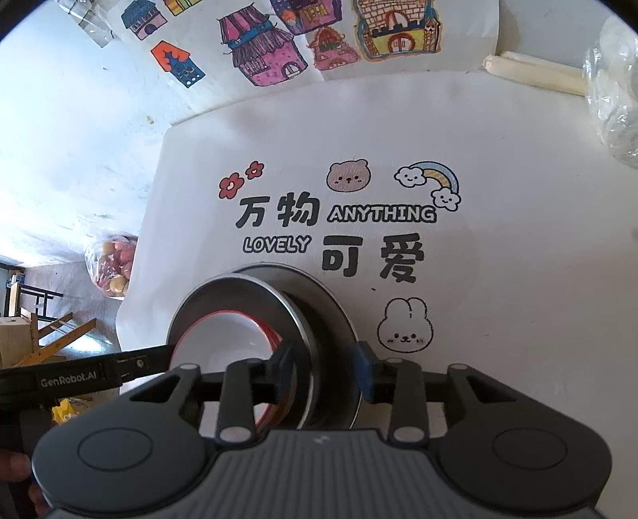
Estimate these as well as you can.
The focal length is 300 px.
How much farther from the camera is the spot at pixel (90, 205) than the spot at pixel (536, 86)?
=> 45.7 centimetres.
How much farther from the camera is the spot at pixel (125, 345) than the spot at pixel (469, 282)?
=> 10.0 centimetres.
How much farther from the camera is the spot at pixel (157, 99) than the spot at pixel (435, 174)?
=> 8.2 centimetres.
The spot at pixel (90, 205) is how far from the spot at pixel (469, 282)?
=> 93.2 centimetres.
